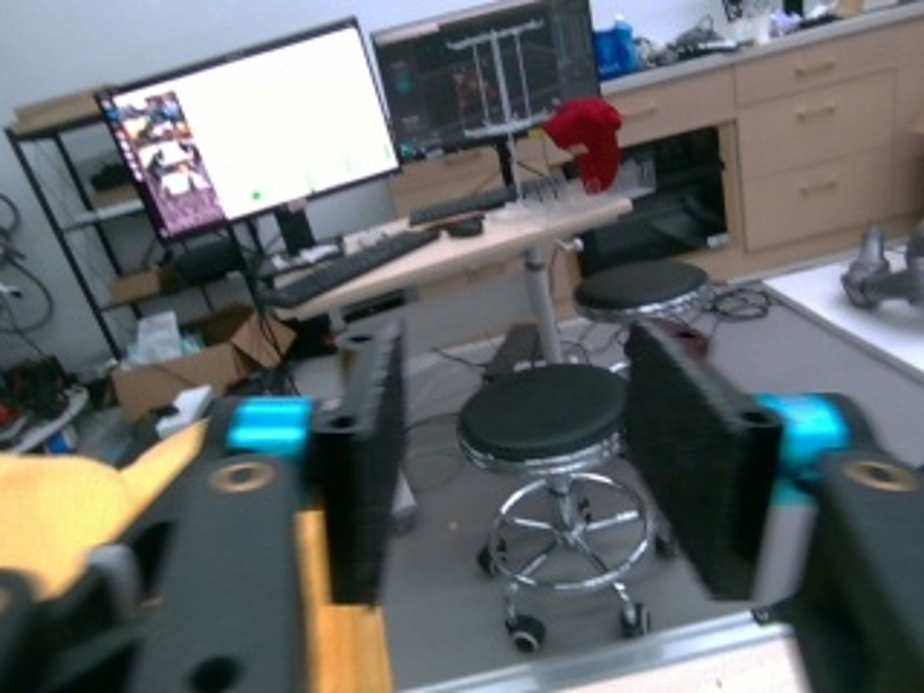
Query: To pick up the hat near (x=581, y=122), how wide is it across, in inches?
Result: 4.5 in
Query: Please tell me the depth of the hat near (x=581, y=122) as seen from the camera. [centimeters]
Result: 131.6 cm
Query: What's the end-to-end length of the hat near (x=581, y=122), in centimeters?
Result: 19.1 cm
